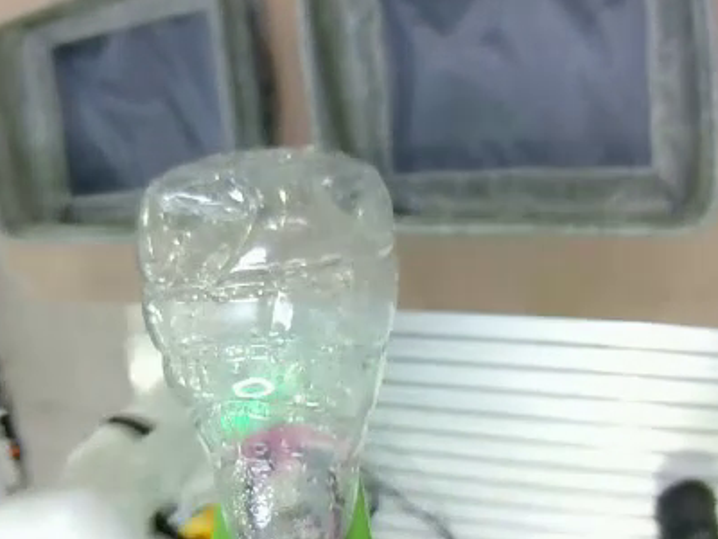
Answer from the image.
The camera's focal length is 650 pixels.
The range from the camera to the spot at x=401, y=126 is 0.527 meters.
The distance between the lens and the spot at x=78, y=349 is 1.932 meters.
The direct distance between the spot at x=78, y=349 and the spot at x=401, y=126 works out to 1.717 meters.
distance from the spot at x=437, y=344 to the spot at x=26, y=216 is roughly 0.464 meters
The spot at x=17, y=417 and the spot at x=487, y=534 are 1.979 meters apart.
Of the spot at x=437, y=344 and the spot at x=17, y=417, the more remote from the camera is the spot at x=17, y=417.
